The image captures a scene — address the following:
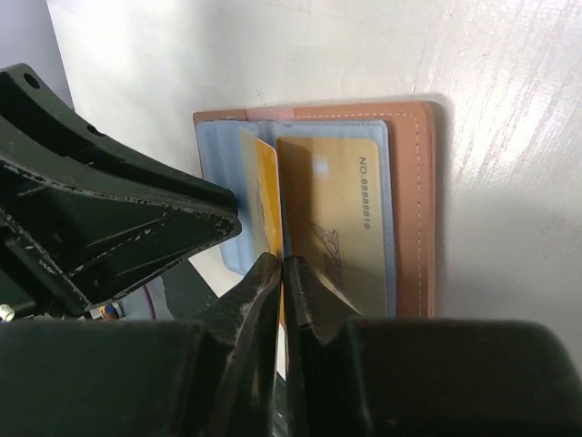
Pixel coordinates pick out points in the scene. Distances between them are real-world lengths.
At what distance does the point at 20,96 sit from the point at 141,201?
0.07 m

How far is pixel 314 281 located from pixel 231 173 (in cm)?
10.5

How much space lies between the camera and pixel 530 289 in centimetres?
9.3

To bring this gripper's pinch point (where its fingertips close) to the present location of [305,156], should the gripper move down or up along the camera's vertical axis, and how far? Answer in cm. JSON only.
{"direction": "up", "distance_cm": 4.2}

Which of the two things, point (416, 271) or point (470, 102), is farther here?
point (416, 271)

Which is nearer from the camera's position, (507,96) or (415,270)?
(507,96)

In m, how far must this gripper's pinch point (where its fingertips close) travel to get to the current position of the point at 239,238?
0.07

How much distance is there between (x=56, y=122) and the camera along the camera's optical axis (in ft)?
0.52

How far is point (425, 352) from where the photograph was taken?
3.1 centimetres

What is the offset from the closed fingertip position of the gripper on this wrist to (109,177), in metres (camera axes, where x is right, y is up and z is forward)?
(-0.075, 0.035, 0.005)

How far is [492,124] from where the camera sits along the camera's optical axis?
8.8 centimetres

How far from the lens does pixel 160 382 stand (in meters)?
0.03

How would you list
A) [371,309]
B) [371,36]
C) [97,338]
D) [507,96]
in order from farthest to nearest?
[371,309] → [371,36] → [507,96] → [97,338]

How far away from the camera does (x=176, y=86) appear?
8.95 inches

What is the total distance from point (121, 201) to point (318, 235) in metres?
0.09

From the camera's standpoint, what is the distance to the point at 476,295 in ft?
0.35

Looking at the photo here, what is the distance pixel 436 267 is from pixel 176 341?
10.0cm

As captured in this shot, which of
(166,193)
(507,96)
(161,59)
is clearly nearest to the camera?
(507,96)

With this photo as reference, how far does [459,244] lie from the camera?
0.346 feet

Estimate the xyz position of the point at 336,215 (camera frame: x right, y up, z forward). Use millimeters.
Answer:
(18, 0, 139)

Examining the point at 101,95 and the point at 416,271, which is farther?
the point at 101,95

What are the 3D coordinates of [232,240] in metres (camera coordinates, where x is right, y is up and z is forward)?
(-0.034, -0.015, 0.218)

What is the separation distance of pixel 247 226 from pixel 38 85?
119mm

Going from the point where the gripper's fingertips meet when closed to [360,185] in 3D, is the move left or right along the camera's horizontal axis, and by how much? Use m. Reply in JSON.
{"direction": "right", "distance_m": 0.027}

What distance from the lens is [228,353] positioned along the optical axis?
0.04 metres

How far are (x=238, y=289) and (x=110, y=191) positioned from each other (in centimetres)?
8.7

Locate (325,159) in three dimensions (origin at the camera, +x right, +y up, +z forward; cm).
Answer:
(1.4, 2.1, 13.4)
